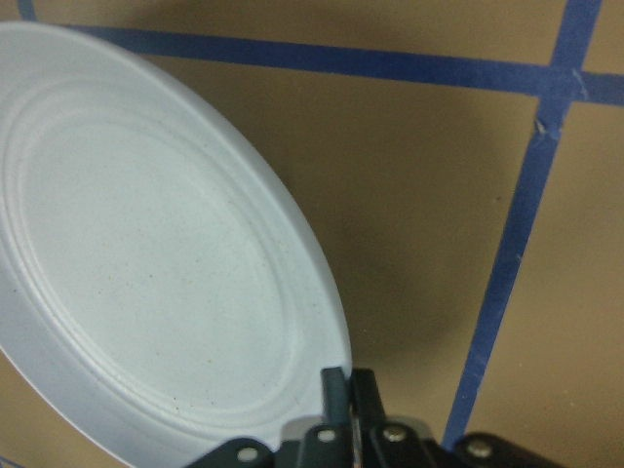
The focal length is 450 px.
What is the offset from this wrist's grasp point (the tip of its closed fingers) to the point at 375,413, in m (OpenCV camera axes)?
(0.006, -0.007, -0.033)

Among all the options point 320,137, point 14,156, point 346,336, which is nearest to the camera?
point 346,336

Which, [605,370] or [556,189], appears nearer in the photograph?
[556,189]

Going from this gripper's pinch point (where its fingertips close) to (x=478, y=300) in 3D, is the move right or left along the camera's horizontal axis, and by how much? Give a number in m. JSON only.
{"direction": "right", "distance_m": 0.060}

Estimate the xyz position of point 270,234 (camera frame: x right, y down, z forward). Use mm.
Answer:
(-17, 0, 174)

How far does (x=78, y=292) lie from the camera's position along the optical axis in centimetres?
24.7

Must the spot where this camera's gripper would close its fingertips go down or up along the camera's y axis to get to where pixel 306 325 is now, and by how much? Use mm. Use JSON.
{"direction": "up", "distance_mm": 21}

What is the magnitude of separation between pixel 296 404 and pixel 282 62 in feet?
0.478

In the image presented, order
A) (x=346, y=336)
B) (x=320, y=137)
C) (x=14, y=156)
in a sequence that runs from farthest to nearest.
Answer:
1. (x=14, y=156)
2. (x=320, y=137)
3. (x=346, y=336)

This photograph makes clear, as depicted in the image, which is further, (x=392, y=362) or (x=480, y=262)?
(x=392, y=362)

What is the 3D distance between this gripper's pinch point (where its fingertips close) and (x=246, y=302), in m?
0.064

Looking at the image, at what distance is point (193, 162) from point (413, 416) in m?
0.176

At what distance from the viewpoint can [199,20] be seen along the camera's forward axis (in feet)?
0.609

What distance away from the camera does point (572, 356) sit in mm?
196

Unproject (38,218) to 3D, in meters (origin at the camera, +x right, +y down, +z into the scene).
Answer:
(-0.140, -0.008, 0.230)

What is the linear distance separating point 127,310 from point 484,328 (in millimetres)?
178

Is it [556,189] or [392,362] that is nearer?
[556,189]

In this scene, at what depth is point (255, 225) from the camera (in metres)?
0.177

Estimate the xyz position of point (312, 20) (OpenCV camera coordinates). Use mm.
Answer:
(-1, -80, 170)

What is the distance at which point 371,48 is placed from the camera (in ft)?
0.546

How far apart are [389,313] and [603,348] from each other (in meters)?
0.090

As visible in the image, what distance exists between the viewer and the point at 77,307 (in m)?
0.252

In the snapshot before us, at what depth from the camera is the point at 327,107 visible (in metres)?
0.183

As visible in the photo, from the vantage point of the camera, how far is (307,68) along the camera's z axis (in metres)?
0.179

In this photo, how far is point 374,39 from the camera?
0.165 m

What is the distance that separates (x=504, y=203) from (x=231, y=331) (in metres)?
0.131

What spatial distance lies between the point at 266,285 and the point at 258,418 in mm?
77
